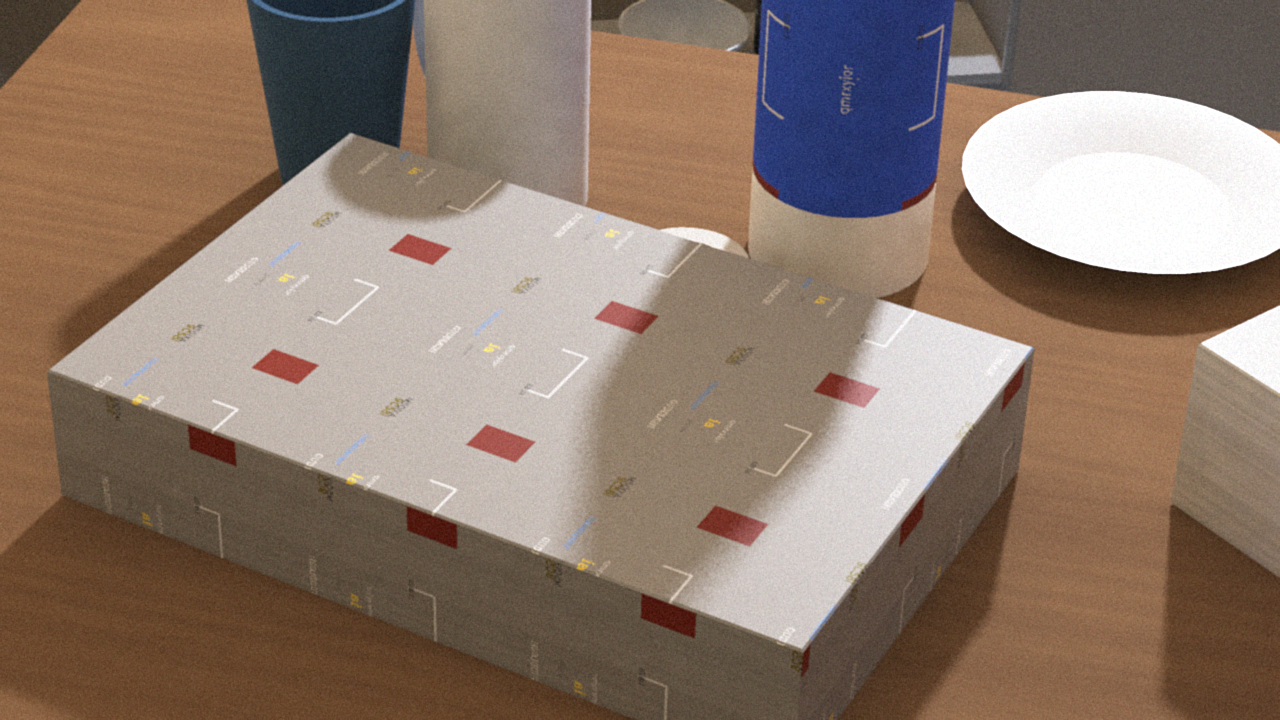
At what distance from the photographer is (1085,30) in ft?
10.35

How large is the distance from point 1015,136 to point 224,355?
0.40m

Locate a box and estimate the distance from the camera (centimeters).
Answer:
(549, 436), 95.4 centimeters

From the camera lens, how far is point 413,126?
4.057 ft

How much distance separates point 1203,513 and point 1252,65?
7.131ft

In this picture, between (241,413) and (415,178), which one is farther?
(415,178)

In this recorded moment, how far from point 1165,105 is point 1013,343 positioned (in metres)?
0.27

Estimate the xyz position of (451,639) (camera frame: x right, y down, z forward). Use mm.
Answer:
(-65, 96, 946)

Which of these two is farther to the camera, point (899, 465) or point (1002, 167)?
point (1002, 167)

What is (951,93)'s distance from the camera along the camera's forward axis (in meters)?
1.27

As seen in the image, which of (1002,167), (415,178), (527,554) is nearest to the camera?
(527,554)

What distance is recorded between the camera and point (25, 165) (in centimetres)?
120.1

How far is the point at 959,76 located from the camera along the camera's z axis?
303.5 centimetres

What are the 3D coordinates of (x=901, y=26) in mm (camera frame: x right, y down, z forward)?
(101, -128, 1060)

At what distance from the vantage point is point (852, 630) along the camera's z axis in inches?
35.73

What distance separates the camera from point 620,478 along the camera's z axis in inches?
36.85

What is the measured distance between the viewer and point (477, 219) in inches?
42.04

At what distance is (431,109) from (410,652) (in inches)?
11.39
